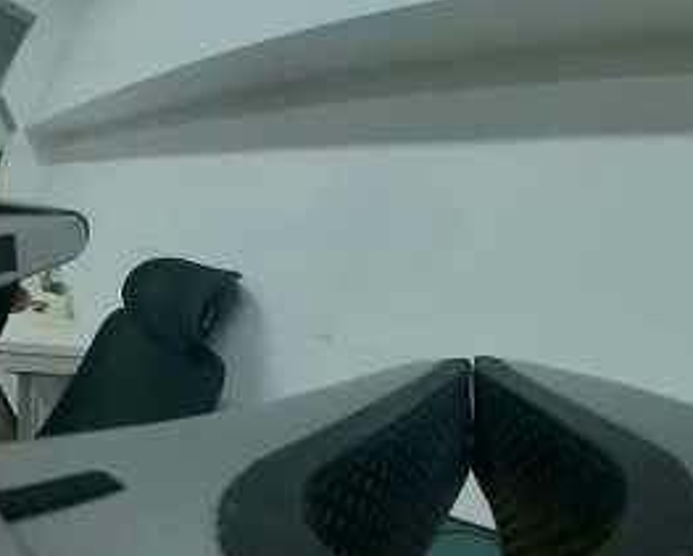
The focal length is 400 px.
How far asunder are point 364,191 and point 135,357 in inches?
22.41

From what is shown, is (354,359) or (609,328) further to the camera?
(354,359)

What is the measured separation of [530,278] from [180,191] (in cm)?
91.4

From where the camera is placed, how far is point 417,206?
0.629 meters

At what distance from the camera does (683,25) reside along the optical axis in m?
0.334

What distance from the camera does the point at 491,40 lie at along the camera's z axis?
0.513 metres

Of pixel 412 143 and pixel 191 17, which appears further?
pixel 191 17

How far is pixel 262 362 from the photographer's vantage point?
2.667 ft

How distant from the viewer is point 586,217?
46.6cm

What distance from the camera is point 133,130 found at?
1338 millimetres

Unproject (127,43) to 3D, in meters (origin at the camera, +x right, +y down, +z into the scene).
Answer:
(-0.765, -0.697, 1.159)

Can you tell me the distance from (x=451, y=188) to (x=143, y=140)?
111.2cm

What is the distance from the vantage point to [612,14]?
370 millimetres

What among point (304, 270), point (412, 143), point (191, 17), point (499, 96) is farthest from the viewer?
point (191, 17)

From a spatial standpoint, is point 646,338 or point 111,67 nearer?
point 646,338

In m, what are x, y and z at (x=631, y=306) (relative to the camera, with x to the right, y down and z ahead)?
(0.350, 0.056, 0.429)

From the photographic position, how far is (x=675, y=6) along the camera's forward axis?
30.9 cm

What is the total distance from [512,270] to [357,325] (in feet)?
0.898

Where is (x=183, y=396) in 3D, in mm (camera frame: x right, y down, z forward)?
(-259, 190, 663)

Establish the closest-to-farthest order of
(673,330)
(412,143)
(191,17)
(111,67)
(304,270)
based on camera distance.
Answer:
(673,330) → (412,143) → (304,270) → (191,17) → (111,67)

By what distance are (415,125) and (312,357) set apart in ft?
1.447

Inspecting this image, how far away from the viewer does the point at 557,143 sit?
492 mm

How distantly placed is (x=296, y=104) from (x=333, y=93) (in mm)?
102
